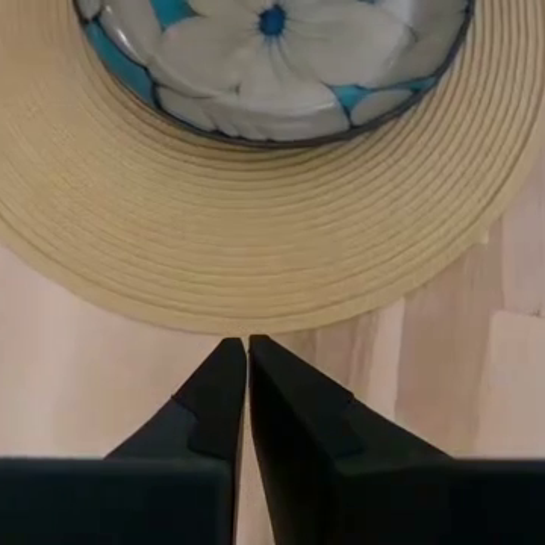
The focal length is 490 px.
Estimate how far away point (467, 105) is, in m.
0.27
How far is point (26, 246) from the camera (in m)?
0.25
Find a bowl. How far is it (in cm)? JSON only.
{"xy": [273, 73], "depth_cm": 25.6}
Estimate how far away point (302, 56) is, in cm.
25.9
